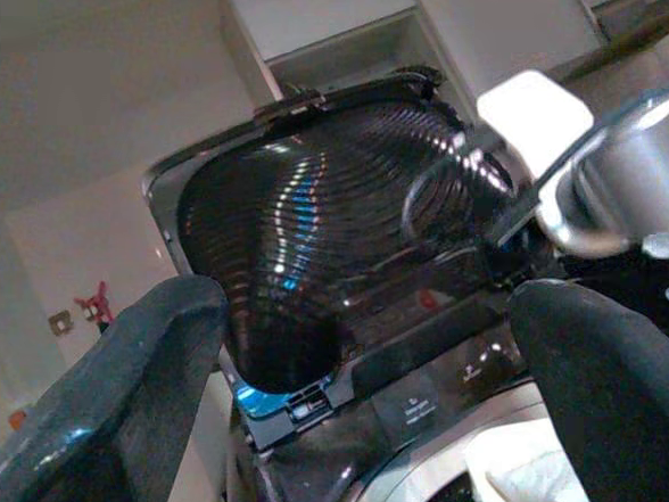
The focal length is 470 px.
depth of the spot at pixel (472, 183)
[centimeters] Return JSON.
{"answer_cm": 63.5}
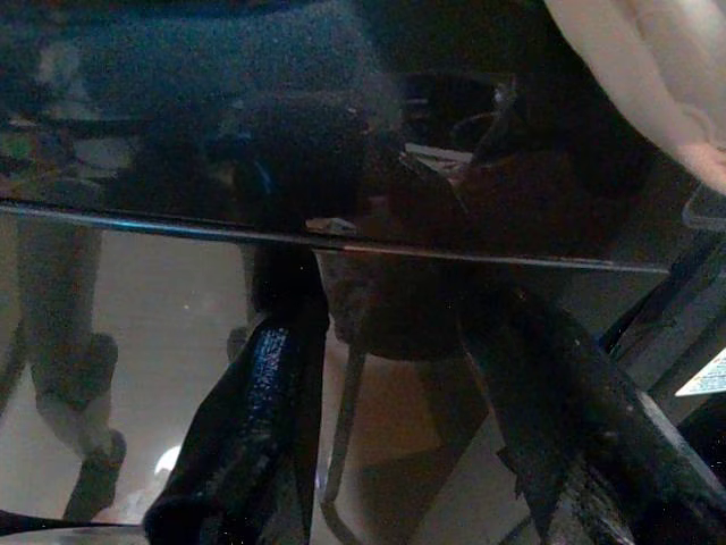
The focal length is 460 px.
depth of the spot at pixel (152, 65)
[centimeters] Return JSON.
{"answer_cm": 6.7}
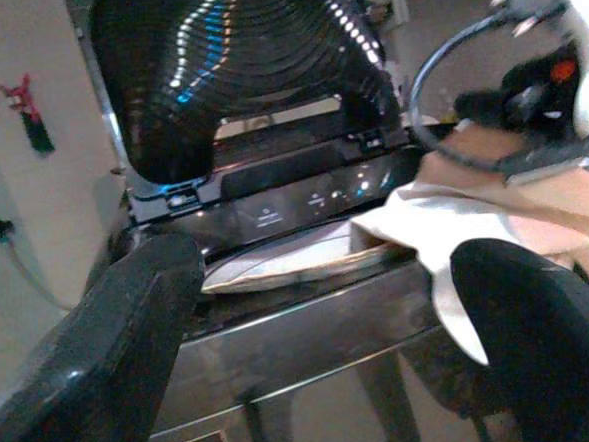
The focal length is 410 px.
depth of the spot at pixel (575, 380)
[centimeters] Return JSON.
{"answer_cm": 6.1}
